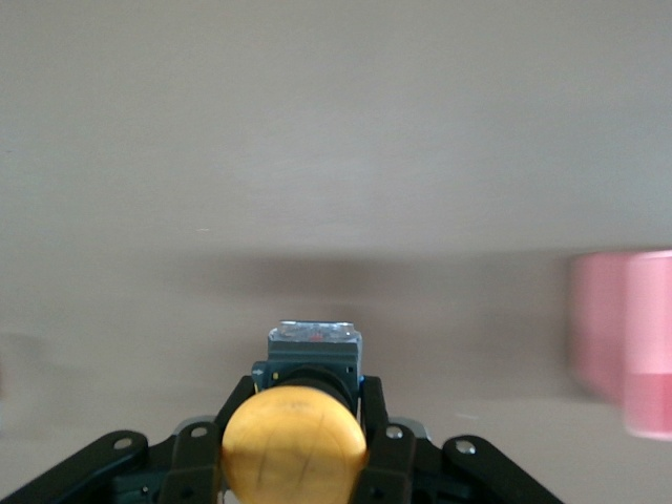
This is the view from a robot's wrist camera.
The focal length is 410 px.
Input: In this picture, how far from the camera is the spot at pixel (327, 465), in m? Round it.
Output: Around 0.10 m
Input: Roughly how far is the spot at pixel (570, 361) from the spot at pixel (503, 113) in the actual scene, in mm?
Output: Around 190 mm
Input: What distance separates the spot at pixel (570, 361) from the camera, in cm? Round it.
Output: Around 30 cm
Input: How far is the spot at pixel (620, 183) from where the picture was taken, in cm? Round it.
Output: Around 29 cm
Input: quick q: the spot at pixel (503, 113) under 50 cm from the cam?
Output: Yes
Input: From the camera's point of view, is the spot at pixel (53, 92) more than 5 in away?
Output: Yes
